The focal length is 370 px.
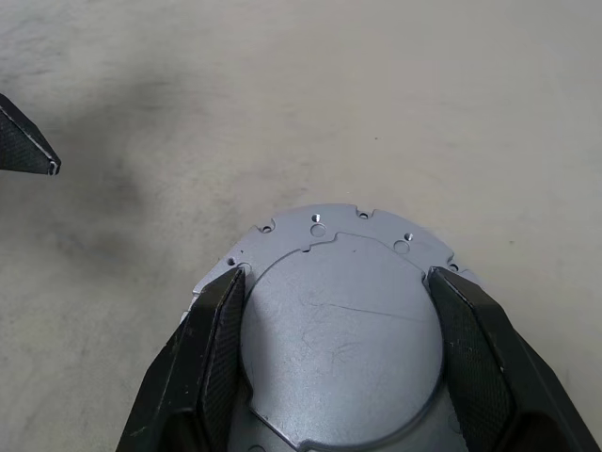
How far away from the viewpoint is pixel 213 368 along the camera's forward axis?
7.0cm

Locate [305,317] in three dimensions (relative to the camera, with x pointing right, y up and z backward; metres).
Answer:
(0.002, -0.023, -0.094)

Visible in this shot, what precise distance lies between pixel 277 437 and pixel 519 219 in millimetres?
128

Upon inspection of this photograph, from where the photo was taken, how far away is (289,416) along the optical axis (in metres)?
0.080

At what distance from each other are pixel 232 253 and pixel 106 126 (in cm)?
13.4

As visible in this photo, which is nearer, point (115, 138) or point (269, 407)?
point (269, 407)

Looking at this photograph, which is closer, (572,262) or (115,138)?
(572,262)

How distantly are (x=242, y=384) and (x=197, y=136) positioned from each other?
137 mm

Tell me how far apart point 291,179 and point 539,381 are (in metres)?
0.124

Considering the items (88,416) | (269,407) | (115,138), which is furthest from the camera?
(115,138)

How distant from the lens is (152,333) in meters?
0.129

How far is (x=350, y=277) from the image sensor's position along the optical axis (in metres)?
0.100

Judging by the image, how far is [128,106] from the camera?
206mm

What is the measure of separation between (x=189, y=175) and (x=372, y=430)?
5.27 inches

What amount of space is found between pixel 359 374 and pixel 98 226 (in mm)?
128

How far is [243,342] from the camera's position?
0.091 m

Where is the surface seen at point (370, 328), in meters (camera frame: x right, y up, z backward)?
(0.018, -0.025, -0.091)

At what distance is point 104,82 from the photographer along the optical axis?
0.222 metres

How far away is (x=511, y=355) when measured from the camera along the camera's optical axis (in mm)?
68

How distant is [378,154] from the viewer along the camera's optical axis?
17.7cm

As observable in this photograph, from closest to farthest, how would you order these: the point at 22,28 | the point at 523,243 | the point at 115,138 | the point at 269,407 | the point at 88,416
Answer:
1. the point at 269,407
2. the point at 88,416
3. the point at 523,243
4. the point at 115,138
5. the point at 22,28

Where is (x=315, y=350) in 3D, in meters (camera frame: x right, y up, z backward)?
(0.005, -0.030, -0.089)

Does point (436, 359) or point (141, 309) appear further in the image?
point (141, 309)
